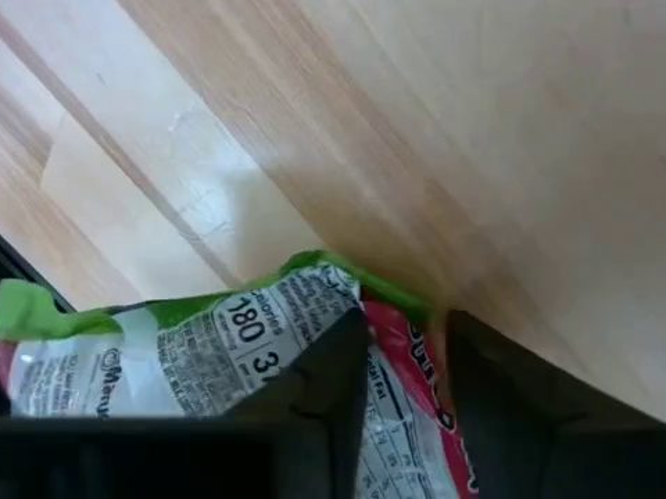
Could you estimate how far the spot at pixel (x=107, y=435) is from the camera (cm)? No need to be exact. Say it as you would aloud. Answer: Four centimetres.
whether the spot at pixel (x=627, y=410) is farther from the viewer than the spot at pixel (x=447, y=344) Answer: No.
Find the depth of the spot at pixel (x=138, y=200). Report lengths in cm. No need to be exact. Say it as you would aloud. Answer: Fourteen centimetres.
Which is nearer to us in this shot, the spot at pixel (x=544, y=178) or the spot at pixel (x=139, y=90)? Answer: The spot at pixel (x=544, y=178).
please estimate depth for the spot at pixel (x=572, y=200)
Report lengths in cm. No need to be exact. Say it as you would aloud. Answer: Eight centimetres.
How far is it from the spot at pixel (x=447, y=344) over to the spot at pixel (x=544, y=178) (cm)? No need to be exact. Say it as you would aloud. Answer: Four centimetres.
